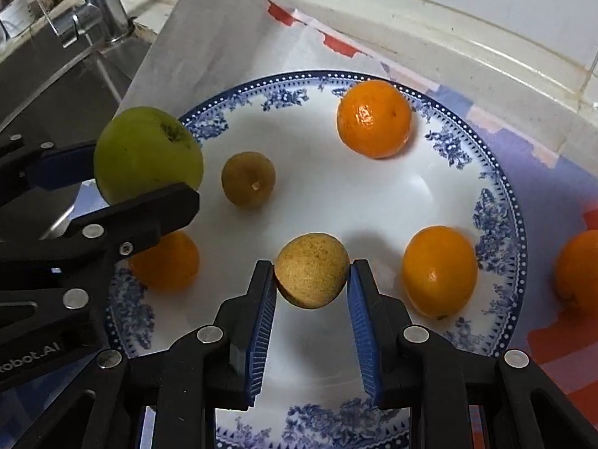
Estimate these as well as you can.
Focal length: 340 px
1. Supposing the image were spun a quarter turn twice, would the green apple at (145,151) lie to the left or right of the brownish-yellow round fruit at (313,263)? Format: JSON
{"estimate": "right"}
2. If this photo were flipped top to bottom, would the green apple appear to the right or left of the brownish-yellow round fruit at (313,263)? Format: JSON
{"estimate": "left"}
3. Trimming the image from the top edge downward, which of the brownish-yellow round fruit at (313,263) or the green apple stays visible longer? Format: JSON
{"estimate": "the brownish-yellow round fruit"}
